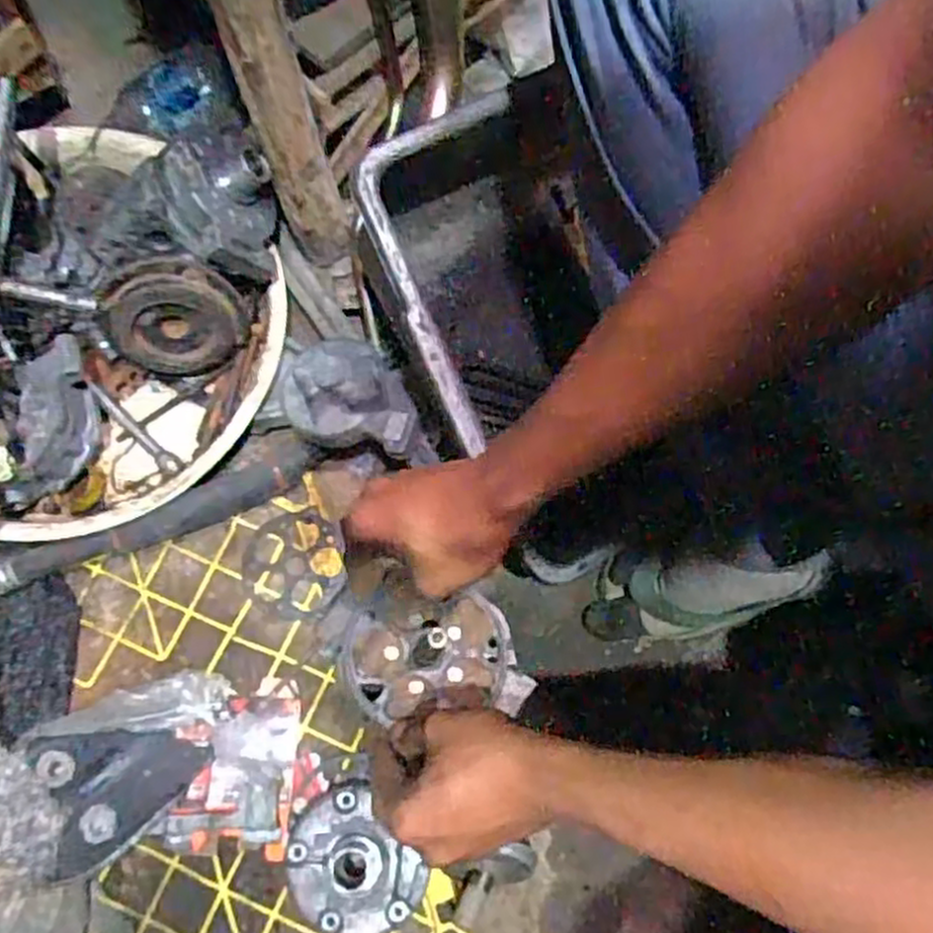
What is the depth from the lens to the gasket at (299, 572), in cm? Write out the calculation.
Edges: (292, 512), (292, 621)
True size across the line of sight: about 9.1 cm
Size in the image = 621 - 512 = 109 px
Focal length: about 780 px
Depth = focal length * true size / size in the image = 780 * 9.1 / 109 = 65.1 cm
